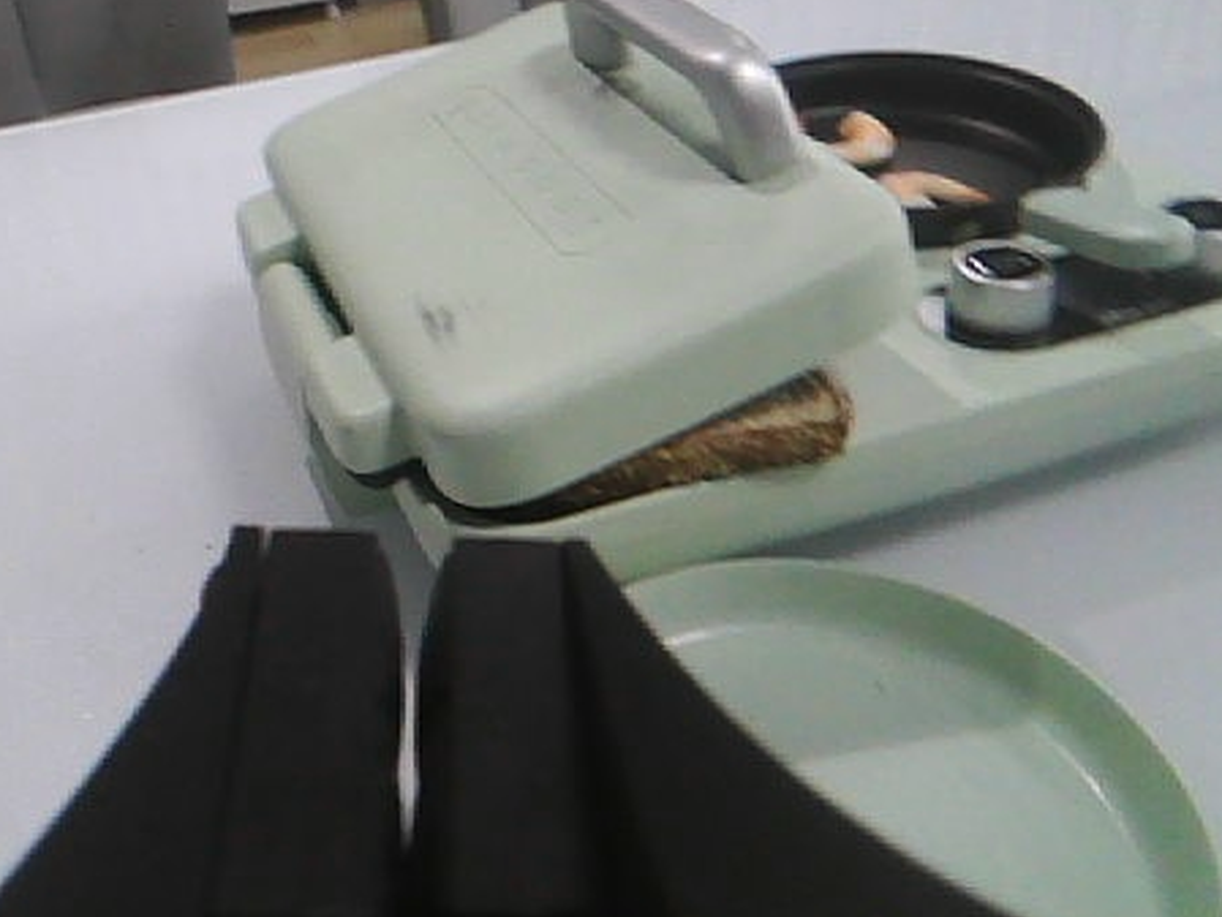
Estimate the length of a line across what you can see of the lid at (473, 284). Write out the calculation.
Real size ≈ 17.9 cm
Opposite edges: (297, 375), (793, 120)
Apparent size = √((793 - 297)² + (375 - 120)²) = 558 px
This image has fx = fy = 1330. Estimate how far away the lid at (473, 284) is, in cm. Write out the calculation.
Distance from the camera = focal length · real size / apparent size = 1330 · 17.9 / 558 = 42.7 cm
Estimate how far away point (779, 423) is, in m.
0.40
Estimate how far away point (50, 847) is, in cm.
7.3
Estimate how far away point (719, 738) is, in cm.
8.3
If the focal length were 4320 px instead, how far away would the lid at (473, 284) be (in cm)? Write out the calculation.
Distance from the camera = focal length · real size / apparent size = 4320 · 17.9 / 558 = 138.6 cm
